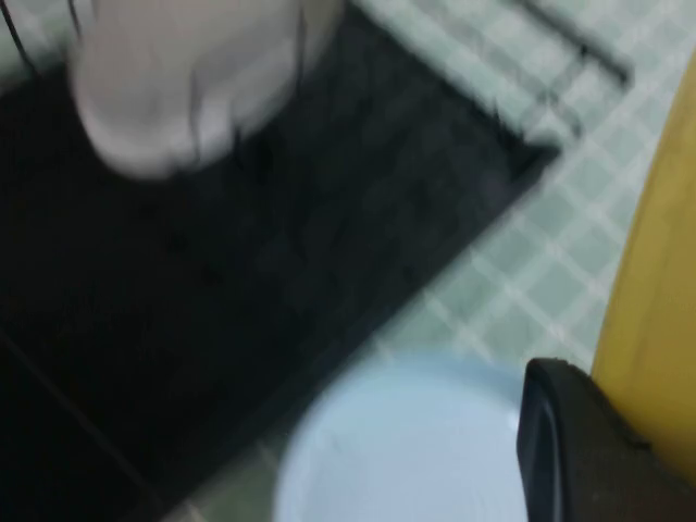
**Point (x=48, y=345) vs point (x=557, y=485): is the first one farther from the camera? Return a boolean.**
true

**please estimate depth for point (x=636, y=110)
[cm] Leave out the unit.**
51.4

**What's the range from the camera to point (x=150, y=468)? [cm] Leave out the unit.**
35.7

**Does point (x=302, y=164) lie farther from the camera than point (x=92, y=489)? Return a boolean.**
true

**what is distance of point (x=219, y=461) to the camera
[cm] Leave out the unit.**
36.4

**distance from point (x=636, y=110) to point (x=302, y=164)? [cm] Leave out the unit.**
26.7

